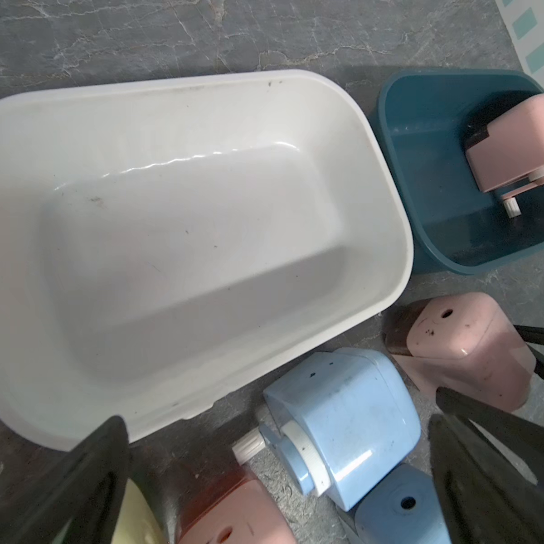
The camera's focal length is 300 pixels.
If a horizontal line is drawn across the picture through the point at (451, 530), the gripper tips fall above it.
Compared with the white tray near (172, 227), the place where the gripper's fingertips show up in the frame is lower.
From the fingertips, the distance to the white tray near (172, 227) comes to 16 cm.
